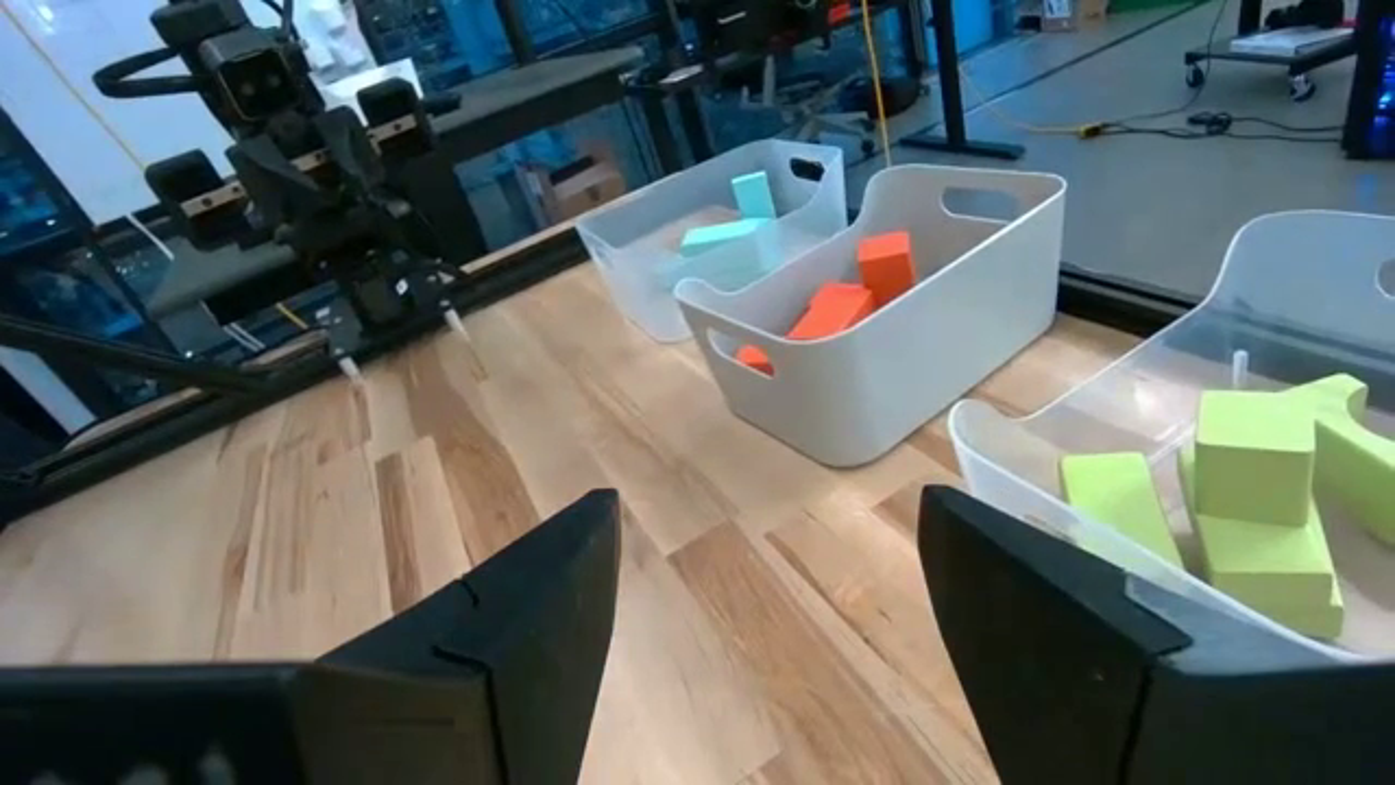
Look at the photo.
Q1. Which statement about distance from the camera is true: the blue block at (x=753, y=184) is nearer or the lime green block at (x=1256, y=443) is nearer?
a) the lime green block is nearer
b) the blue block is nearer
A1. a) the lime green block is nearer

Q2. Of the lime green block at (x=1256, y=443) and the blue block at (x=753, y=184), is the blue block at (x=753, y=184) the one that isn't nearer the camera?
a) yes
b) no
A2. a) yes

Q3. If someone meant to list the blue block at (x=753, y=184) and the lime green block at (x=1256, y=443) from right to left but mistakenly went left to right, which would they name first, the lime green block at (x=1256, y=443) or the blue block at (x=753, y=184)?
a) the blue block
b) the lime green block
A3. a) the blue block

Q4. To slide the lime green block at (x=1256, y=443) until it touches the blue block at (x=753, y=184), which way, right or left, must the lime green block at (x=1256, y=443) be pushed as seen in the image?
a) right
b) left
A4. b) left

